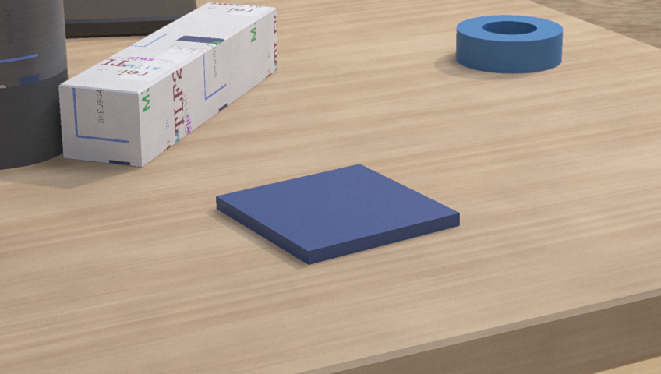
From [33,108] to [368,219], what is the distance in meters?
0.183

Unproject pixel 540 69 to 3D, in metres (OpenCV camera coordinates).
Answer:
(0.120, -0.067, 0.892)

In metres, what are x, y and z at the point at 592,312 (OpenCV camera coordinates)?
(0.099, 0.048, 0.591)

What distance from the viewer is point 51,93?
746 millimetres

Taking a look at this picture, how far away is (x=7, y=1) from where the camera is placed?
71.6cm

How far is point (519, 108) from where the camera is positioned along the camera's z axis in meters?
0.826

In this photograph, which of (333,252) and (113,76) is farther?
(113,76)

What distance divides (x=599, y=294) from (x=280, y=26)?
0.441 meters

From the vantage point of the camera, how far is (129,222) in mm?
675

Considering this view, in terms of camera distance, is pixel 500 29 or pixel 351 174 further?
pixel 500 29

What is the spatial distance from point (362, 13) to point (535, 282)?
17.46 inches

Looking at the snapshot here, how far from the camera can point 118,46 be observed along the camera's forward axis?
951 millimetres

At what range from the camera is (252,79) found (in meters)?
0.862

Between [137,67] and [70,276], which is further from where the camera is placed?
[137,67]

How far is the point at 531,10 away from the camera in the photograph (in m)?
1.029

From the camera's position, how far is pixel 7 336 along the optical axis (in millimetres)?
569

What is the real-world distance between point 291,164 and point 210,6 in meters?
0.176

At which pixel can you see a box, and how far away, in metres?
[167,84], 0.757 metres
